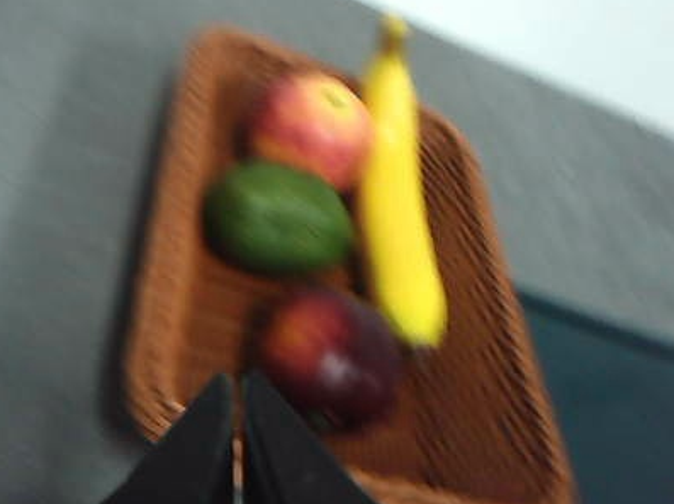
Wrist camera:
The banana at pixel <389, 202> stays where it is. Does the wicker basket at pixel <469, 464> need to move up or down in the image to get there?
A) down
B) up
B

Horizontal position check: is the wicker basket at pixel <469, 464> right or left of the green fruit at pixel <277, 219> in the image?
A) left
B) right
B

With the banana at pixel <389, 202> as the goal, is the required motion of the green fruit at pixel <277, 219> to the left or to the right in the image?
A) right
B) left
A

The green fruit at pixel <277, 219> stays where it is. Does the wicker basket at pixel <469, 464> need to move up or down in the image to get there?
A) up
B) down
A

